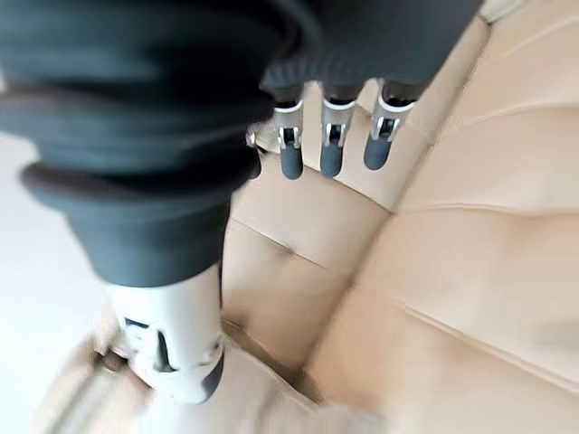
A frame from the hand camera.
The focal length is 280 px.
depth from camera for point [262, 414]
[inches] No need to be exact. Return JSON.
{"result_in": 15}
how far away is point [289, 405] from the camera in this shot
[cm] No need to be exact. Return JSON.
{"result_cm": 40}
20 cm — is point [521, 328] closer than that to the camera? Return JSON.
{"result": false}
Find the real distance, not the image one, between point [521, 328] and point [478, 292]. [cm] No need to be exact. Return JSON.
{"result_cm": 7}
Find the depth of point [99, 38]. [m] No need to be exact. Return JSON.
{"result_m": 0.04}
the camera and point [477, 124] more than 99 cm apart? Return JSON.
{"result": false}
